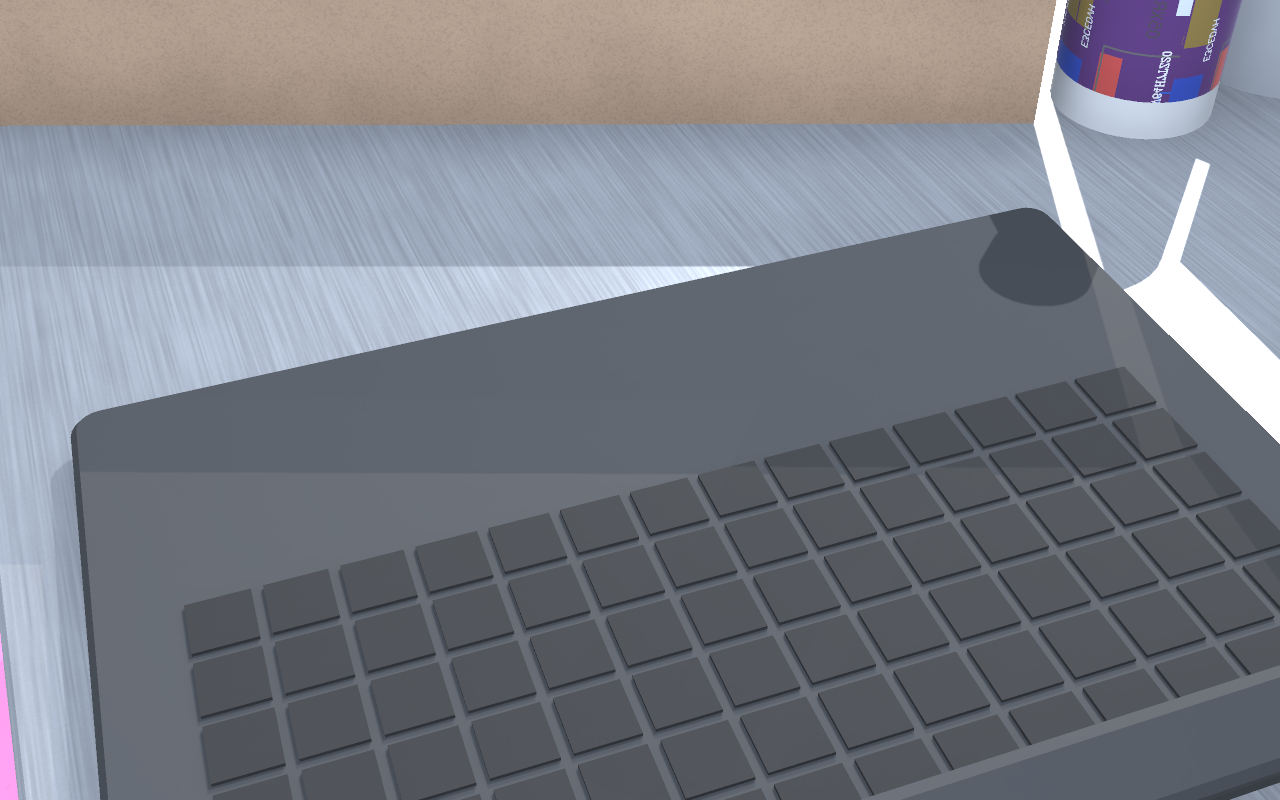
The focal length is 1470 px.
Please compare the spot at <717, 439> and the spot at <710, 64> and say which is nearer to the camera. Use a full sentence.
The spot at <717, 439> and the spot at <710, 64> differ in depth, and the closer of them is the spot at <717, 439>.
Given the spot at <1004, 233> and the laptop near <704, 551>, return the one farther from the camera. Use a full sentence.
When the spot at <1004, 233> and the laptop near <704, 551> are compared by camera distance, the farther is the spot at <1004, 233>.
Estimate the real-world distance between the laptop near <704, 551> and the spot at <238, 504>. Use mm. Use a full sentence.
distance from the laptop near <704, 551> to the spot at <238, 504> is roughly 122 mm
What distance is the spot at <778, 509> from the camera at, in mm? Use a full sentence.
The image puts the spot at <778, 509> at a depth of 377 mm.
In terms of depth, which comes first from the camera: the spot at <177, 621> or the spot at <193, 377>? Use a full sentence.
Of the spot at <193, 377> and the spot at <177, 621>, the one nearer the lens is the spot at <177, 621>.
In this picture, how far from the camera is the spot at <238, 504>, in mm? Use a full sentence.
The distance between the lens and the spot at <238, 504> is 382 mm.
